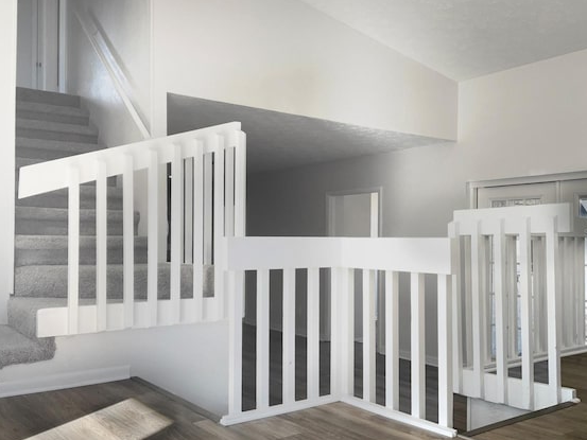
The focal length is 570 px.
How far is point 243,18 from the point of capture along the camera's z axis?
4.22 meters

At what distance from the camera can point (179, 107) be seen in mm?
4260

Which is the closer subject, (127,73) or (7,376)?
(7,376)

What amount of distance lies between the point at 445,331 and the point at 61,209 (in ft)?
8.98

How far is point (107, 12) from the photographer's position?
4.80m

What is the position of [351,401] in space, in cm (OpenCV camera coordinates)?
(25, 78, 245)

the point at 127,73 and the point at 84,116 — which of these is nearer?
the point at 127,73

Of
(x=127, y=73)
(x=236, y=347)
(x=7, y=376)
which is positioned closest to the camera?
(x=236, y=347)

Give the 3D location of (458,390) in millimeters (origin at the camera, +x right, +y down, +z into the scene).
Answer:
(948, 985, 3290)

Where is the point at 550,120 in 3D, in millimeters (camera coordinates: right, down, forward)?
(2197, -853, 4945)

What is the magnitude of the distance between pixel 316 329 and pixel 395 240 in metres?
0.51

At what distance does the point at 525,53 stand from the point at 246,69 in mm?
2421

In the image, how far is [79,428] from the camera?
2.14 meters

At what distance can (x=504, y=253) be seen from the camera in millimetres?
3048

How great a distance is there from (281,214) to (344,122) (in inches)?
128

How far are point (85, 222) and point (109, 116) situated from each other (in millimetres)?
1191

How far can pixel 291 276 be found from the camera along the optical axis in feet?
7.79

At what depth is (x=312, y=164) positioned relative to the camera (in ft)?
24.4

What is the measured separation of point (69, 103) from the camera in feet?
18.0

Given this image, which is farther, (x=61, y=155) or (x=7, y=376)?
(x=61, y=155)

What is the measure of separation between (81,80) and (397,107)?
124 inches

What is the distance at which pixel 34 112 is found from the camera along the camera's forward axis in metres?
5.03

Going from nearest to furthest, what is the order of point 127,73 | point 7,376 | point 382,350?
point 7,376 < point 127,73 < point 382,350
